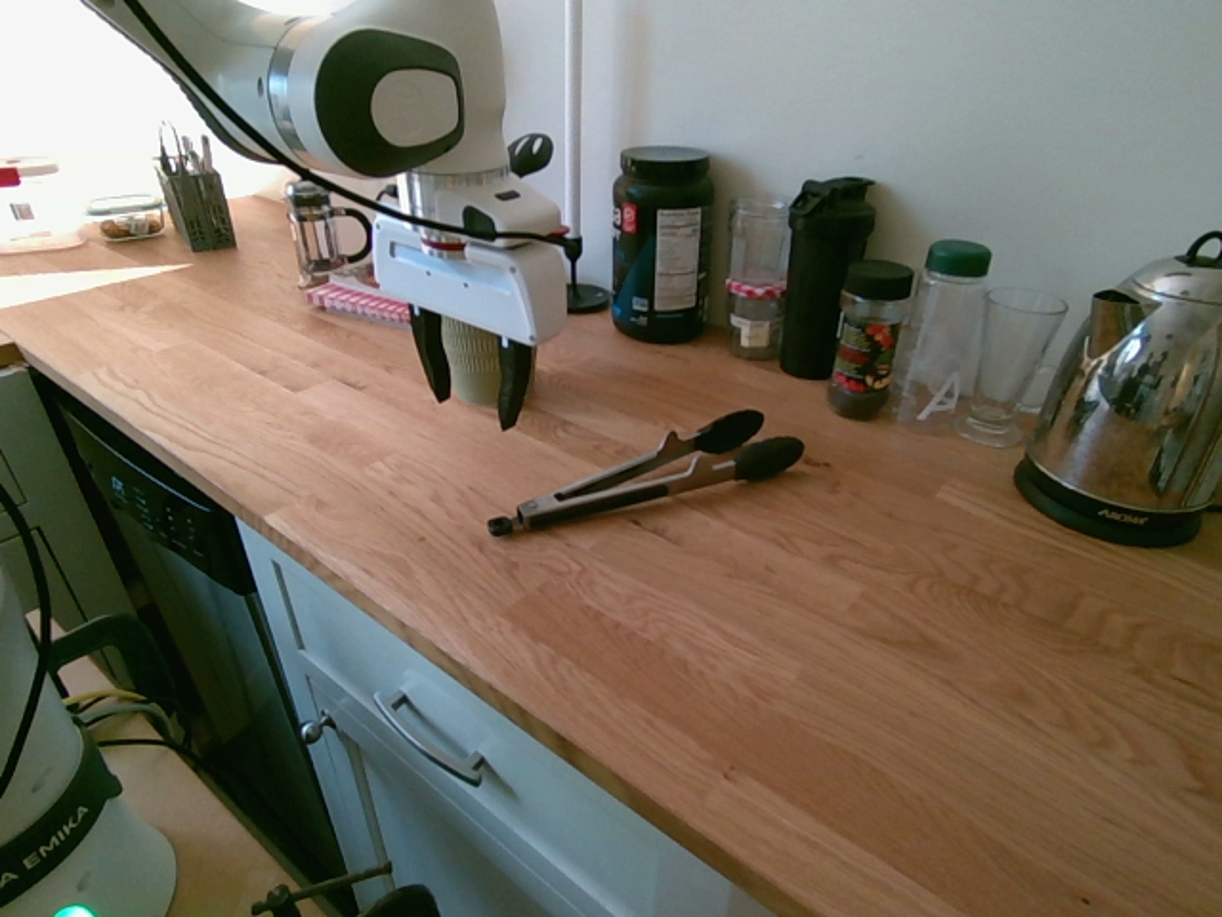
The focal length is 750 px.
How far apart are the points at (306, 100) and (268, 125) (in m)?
0.050
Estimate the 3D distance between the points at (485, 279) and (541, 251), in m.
0.056
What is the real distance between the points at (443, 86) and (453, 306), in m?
0.184
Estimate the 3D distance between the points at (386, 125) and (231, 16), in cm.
13.9
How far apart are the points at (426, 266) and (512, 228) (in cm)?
12.2
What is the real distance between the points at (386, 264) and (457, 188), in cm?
13.9
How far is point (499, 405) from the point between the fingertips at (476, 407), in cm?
4.9
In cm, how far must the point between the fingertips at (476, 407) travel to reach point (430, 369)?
5.5
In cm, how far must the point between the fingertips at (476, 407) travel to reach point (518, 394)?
6.0
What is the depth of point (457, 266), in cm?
61.3
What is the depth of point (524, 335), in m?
0.595
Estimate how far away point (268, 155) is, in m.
0.524
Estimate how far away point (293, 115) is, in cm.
46.8
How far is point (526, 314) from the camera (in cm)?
58.2
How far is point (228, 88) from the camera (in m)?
0.493
